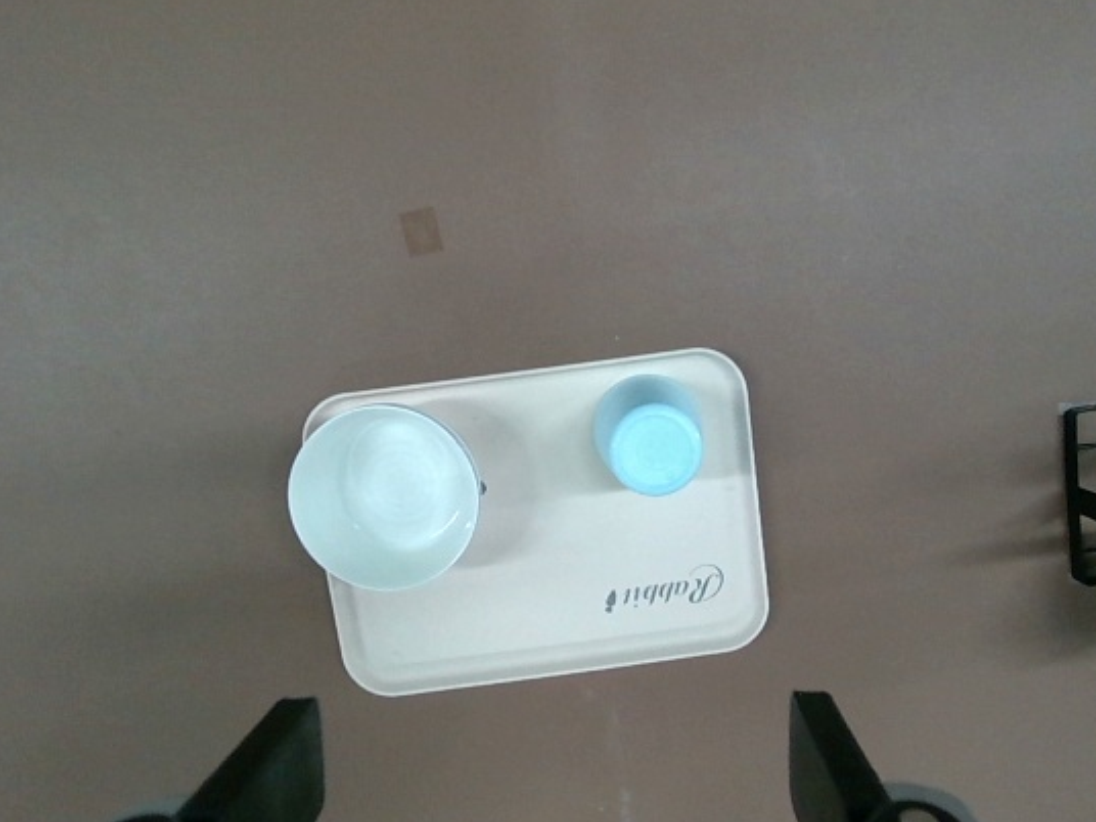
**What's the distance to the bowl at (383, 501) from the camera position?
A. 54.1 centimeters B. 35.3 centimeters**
A

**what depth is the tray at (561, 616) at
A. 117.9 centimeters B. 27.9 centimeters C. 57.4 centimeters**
C

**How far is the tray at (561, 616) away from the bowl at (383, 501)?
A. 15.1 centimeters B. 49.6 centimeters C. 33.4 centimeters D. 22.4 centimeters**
A

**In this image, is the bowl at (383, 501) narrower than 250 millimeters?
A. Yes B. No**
A

